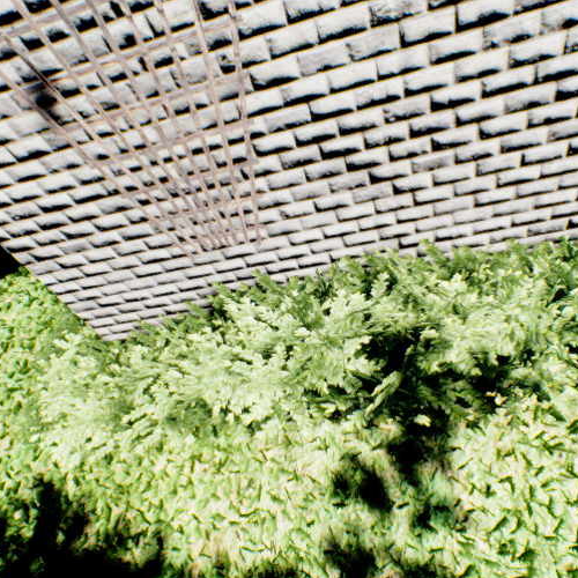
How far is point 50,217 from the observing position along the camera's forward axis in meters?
2.64

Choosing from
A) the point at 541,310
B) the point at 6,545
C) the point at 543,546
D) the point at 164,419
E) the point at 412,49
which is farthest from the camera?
the point at 6,545

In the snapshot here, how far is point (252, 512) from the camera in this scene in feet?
9.28

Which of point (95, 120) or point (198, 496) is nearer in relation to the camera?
point (95, 120)

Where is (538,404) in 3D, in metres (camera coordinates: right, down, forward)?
(1.79, 0.83, 2.55)

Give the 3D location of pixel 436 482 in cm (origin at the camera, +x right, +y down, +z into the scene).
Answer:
(104, 136, 253)

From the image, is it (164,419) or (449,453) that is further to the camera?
(164,419)

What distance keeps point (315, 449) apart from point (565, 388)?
171 cm

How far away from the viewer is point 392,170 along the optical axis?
2.27 meters

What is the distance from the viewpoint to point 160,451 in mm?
3275

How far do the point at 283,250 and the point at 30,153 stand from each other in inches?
65.3

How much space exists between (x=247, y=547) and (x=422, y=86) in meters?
3.31

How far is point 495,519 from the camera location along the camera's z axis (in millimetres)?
2325

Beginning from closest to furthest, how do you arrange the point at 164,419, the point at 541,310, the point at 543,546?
the point at 541,310
the point at 543,546
the point at 164,419

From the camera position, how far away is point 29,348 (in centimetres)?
465

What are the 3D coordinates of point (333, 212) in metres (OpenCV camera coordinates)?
(0.31, -0.52, 2.50)

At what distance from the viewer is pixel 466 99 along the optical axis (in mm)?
1961

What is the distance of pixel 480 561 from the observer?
2.22 metres

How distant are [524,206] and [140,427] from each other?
10.2 ft

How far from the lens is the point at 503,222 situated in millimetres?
2494

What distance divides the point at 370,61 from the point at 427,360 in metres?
1.68

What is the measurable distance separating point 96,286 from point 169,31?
204cm

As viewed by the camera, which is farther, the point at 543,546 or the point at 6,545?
the point at 6,545
